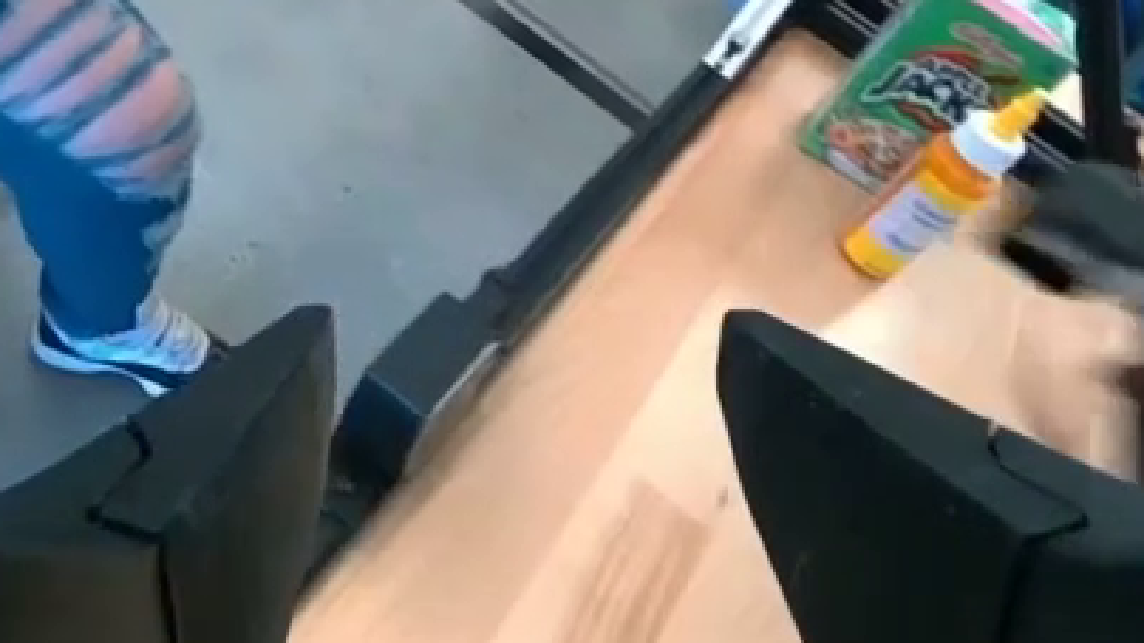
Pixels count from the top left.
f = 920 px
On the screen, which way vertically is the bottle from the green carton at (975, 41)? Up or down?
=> Down
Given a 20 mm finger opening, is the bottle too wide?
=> Yes
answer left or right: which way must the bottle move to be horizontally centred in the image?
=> Left
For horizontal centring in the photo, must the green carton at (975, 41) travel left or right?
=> Left
